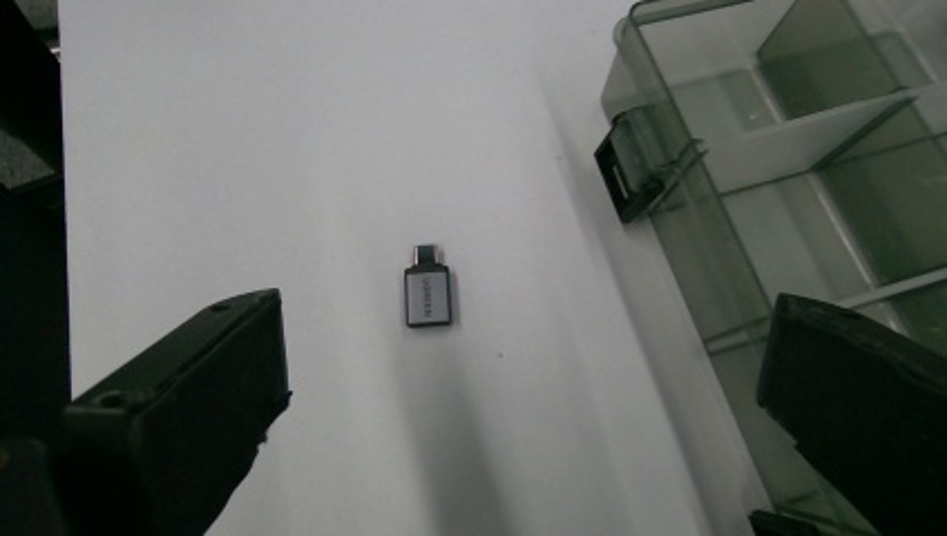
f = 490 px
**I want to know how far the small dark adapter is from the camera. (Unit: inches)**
6.1 inches

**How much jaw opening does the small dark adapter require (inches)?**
0.6 inches

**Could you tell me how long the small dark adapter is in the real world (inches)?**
1.0 inches

